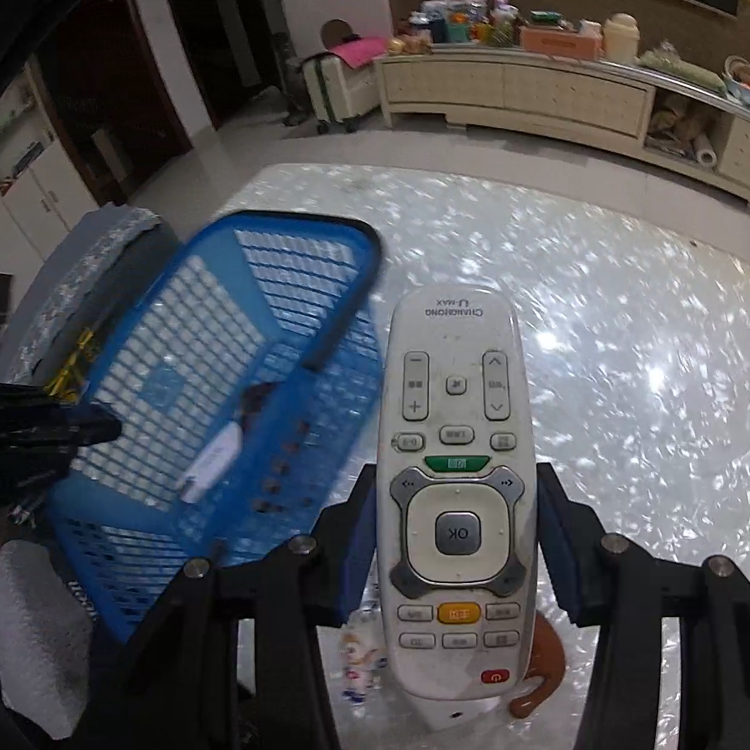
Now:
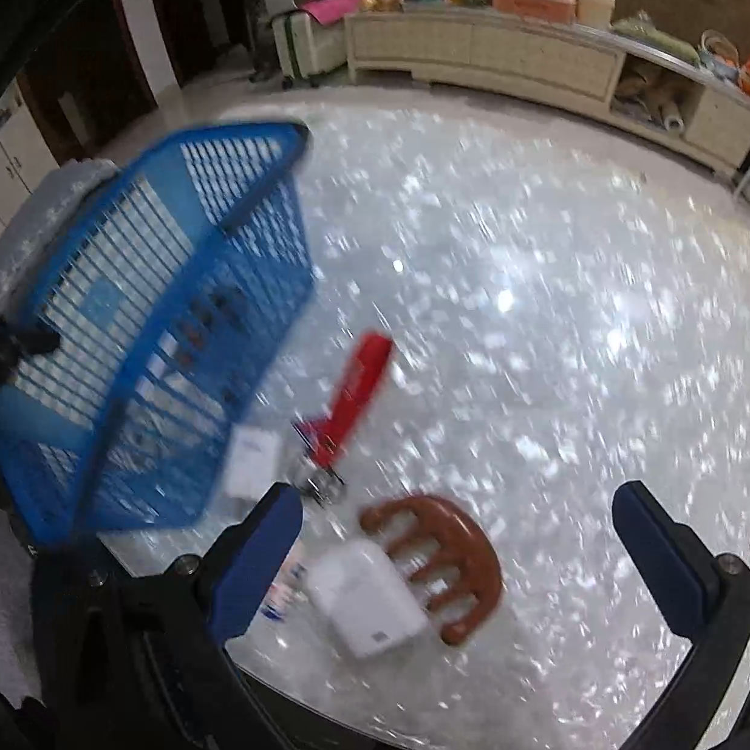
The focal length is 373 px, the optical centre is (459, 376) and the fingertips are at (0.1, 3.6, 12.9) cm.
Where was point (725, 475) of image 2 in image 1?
out of view
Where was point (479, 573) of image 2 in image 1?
[546, 660]
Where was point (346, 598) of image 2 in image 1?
[426, 679]
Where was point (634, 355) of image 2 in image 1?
[690, 444]
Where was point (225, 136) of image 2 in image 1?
[287, 231]
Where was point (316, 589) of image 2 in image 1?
[398, 671]
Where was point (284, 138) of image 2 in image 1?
[355, 246]
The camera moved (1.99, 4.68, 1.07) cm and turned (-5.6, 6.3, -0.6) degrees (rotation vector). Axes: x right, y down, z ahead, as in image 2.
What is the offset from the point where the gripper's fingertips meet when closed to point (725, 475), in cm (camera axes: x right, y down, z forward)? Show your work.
Same point in image 1: out of view, so can't triangulate
Depth by eye ~ 22.6 cm
Right of the camera ~ 20.5 cm
Down from the camera ~ 7.6 cm
From the fingertips = (right, down, depth) - fingertips = (20.5, 7.6, 22.6) - (0.1, 3.6, 12.9) = (20.4, 4.0, 9.7) cm
Is that point where the fingertips would close? no
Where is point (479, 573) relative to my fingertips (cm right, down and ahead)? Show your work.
Same point in image 1: (546, 660)
Lens distortion: too large to triangulate
Depth by eye ~ 18.7 cm
Right of the camera ~ 1.1 cm
Down from the camera ~ 11.0 cm
From the fingertips = (right, down, depth) - fingertips = (1.1, 11.0, 18.7) - (0.1, 3.6, 12.9) = (1.0, 7.4, 5.8) cm
Is that point where the fingertips would close? no
